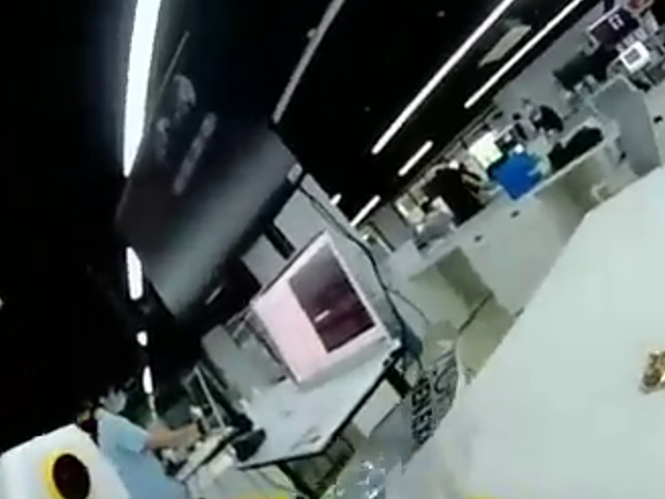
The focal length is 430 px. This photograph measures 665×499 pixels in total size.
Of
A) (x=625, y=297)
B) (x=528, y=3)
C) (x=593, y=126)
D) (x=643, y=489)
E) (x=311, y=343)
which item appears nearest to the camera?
(x=643, y=489)

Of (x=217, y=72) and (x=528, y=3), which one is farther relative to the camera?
(x=528, y=3)

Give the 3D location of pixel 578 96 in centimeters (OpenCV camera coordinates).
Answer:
(301.8, -204.2, 453.0)

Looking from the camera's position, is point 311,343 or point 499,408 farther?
point 311,343

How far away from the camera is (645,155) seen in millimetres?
1623

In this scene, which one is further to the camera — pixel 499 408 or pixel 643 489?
pixel 499 408

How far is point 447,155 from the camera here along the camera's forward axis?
16.856 ft

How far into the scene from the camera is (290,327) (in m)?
0.907

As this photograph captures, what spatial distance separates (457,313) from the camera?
3.793 m

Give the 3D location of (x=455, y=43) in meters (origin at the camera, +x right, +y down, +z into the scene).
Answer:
(1.383, -2.482, 4.529)

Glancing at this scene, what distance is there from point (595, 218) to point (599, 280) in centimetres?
42.4

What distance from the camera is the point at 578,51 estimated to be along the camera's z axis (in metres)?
4.334

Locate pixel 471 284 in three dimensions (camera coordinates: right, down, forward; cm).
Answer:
(127.2, 31.0, 379.1)

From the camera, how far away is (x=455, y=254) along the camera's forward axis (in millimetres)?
3779

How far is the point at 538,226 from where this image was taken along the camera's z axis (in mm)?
2514

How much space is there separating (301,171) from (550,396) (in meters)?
0.455

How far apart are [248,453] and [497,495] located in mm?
567

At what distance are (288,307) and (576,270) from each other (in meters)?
0.600

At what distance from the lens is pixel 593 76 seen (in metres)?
4.241

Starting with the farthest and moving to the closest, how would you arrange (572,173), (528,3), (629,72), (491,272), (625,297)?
(528,3), (629,72), (491,272), (572,173), (625,297)

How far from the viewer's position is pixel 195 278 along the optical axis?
2.984 ft

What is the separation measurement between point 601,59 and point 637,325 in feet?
17.011

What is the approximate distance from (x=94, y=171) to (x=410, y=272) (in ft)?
9.044
